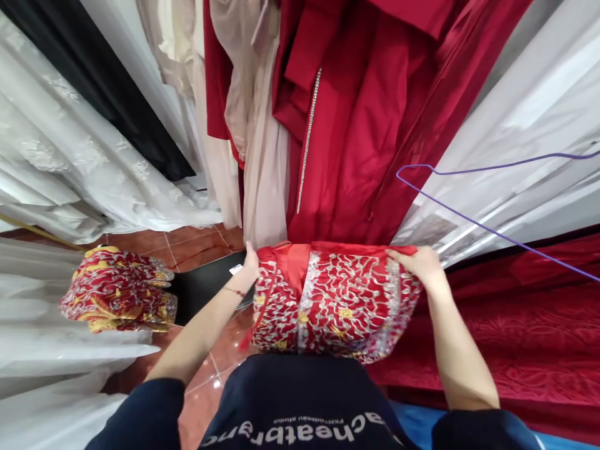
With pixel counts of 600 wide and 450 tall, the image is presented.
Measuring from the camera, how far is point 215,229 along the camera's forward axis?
1887mm

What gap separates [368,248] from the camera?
0.450 meters

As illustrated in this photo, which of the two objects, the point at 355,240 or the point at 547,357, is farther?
the point at 355,240

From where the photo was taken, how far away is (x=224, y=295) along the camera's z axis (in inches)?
15.78

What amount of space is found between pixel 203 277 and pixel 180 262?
2.380 ft

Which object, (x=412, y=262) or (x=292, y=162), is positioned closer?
(x=412, y=262)

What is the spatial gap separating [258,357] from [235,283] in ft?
0.926

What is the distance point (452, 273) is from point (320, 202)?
0.547 metres

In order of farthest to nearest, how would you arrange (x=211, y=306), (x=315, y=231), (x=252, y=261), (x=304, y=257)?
1. (x=315, y=231)
2. (x=304, y=257)
3. (x=252, y=261)
4. (x=211, y=306)

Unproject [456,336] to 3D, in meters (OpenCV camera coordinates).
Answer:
(0.240, 0.226, 0.293)

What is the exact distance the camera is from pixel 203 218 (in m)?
2.012

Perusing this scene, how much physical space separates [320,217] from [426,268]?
1.467 feet

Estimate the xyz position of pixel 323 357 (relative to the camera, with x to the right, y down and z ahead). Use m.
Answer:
(0.068, 0.496, 0.551)

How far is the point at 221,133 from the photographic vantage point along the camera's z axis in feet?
2.156

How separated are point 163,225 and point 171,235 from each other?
189 millimetres

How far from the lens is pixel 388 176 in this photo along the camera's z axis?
528mm

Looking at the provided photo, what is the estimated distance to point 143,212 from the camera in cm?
165.1

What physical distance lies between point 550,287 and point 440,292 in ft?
0.719

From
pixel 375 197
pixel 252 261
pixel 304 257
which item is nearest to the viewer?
pixel 252 261

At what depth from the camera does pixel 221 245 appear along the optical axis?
1.762 metres

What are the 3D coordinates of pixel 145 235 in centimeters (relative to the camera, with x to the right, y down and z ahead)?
(-147.9, 12.9, 193.0)

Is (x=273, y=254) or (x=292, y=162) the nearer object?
(x=273, y=254)

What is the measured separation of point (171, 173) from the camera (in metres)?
1.507
